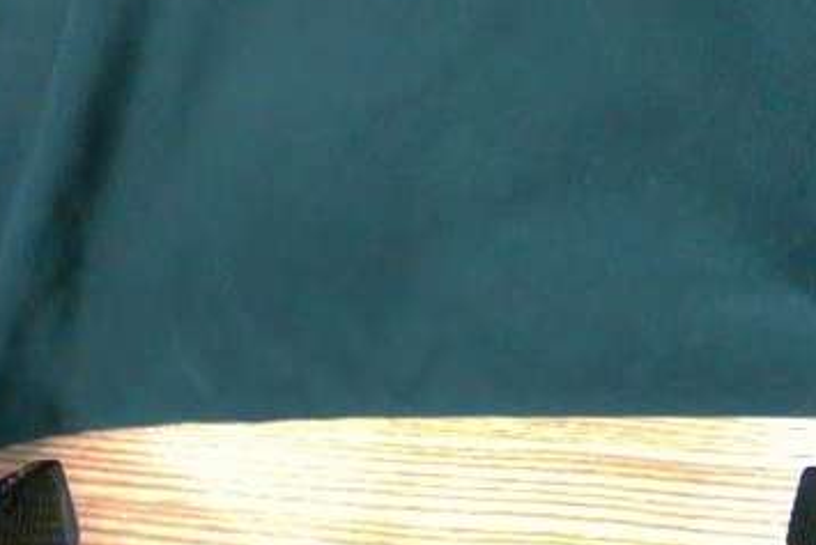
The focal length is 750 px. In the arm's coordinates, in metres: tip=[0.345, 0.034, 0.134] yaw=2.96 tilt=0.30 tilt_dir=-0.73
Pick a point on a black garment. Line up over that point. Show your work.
Black garment: pixel (256, 118)
Going straight down, the gripper lands at: (571, 219)
Error right in the image ≈ -0.105 m
Error up in the image ≈ 0.026 m
Image right, in the arm's axes = (cos(yaw), sin(yaw)) = (cos(2.96), sin(2.96)) = (-0.984, 0.181)
Image up, in the arm's axes = (-sin(yaw), cos(yaw)) = (-0.181, -0.984)
Move = error right * image right + error up * image up = -0.105 * (-0.984, 0.181) + 0.026 * (-0.181, -0.984) = (0.099, -0.045) m
New position = tip + move = (0.345, 0.034) + (0.099, -0.045) = (0.444, -0.011) m
Distance to move = sqrt(0.099^2 + (-0.045)^2) = 0.109 m
Already lined up (within 0.02 m)? 0.109 >= 0.02, so no
